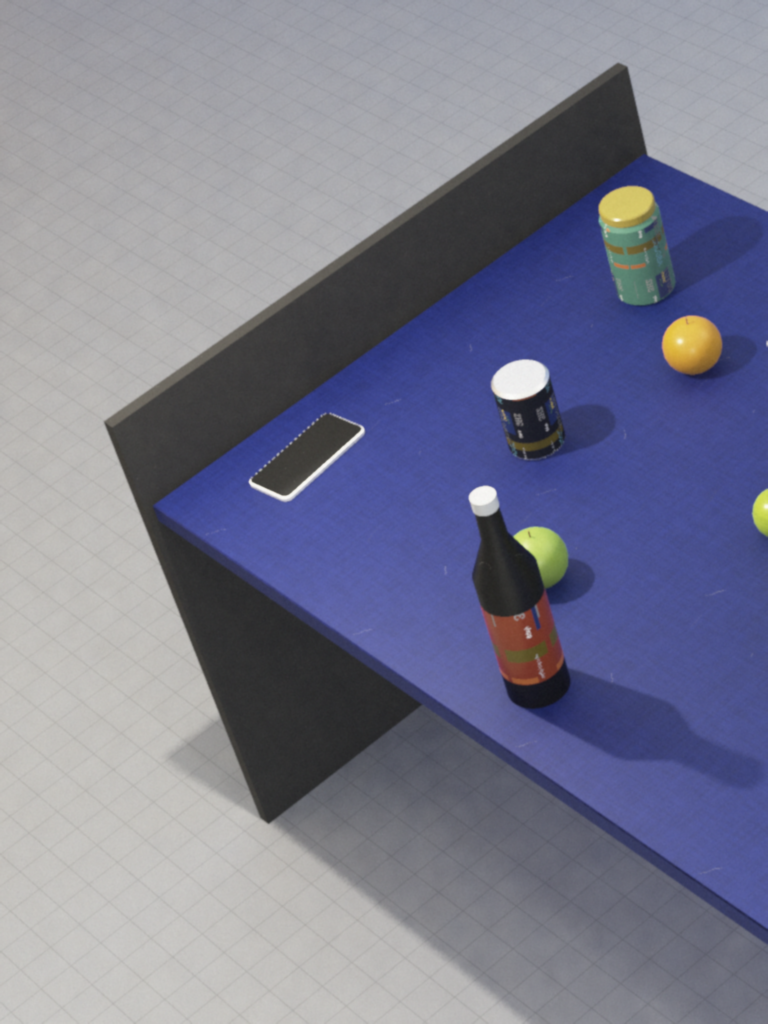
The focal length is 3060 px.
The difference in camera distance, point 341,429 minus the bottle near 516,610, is 0.56 metres.
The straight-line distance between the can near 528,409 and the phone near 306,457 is 0.33 metres.
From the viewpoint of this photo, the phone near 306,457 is 3.98 metres away.
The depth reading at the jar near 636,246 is 3.99 metres.
